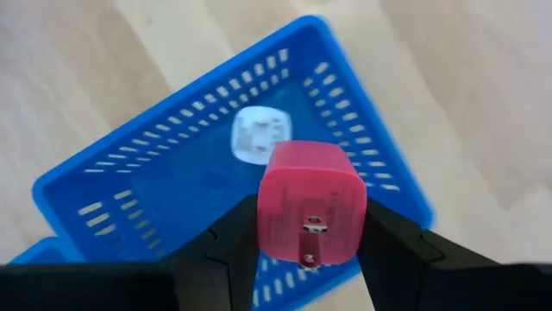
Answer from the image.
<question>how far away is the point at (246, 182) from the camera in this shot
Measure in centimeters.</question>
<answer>18.0 cm</answer>
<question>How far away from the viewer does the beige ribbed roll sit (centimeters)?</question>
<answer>I can't tell, because I don't see any beige ribbed roll.</answer>
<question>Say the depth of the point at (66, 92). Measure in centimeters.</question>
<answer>17.9 cm</answer>
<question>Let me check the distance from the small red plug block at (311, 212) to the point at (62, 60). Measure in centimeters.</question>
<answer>19.2 cm</answer>
